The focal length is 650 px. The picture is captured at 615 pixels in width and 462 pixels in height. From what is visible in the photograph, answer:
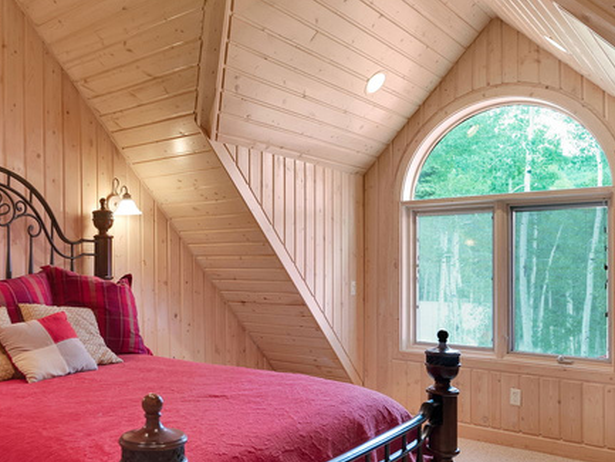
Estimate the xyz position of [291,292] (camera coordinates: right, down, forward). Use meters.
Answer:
(-0.12, 0.40, 4.23)

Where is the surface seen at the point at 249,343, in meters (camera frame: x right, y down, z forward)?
(-0.46, 0.85, 4.81)

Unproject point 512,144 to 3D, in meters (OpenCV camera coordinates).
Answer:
(1.29, -0.55, 4.40)

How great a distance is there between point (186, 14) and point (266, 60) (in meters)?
0.46

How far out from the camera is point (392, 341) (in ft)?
15.6

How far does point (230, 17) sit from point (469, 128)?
215cm

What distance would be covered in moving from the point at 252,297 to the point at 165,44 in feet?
6.17

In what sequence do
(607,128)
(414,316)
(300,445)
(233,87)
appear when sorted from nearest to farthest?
(300,445)
(233,87)
(607,128)
(414,316)

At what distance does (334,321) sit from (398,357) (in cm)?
55

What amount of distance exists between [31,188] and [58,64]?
0.76 meters

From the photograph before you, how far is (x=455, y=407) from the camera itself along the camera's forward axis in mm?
2421

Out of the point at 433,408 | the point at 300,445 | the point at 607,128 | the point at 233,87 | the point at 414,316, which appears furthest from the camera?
the point at 414,316

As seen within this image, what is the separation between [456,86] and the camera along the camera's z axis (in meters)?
4.49

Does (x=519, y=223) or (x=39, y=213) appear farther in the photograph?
(x=519, y=223)

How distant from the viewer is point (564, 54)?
381 cm

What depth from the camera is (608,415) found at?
3993 millimetres

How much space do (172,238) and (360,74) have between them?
1.58 metres

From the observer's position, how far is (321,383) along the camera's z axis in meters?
2.50

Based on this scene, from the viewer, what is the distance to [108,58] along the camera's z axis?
135 inches

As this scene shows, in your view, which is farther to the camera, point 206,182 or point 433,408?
point 206,182

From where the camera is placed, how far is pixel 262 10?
120 inches

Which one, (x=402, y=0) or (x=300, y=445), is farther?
(x=402, y=0)

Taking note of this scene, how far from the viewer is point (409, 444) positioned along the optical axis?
2.27 meters
